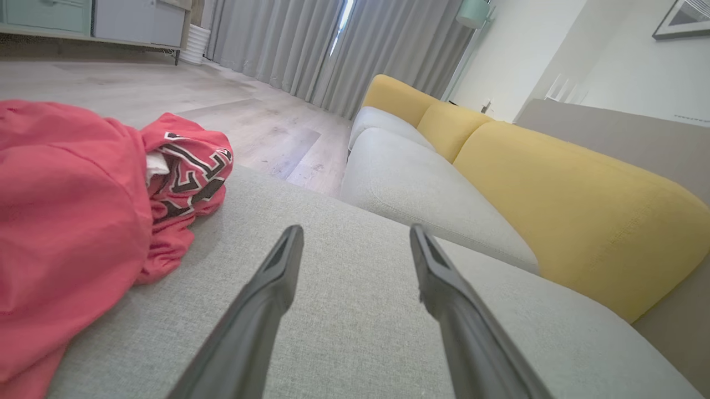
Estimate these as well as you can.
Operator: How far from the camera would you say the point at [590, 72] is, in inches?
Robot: 61.5
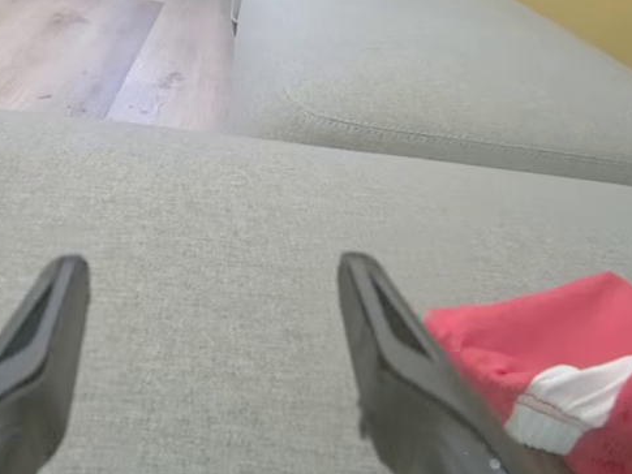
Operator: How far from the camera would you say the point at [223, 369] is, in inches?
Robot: 9.3
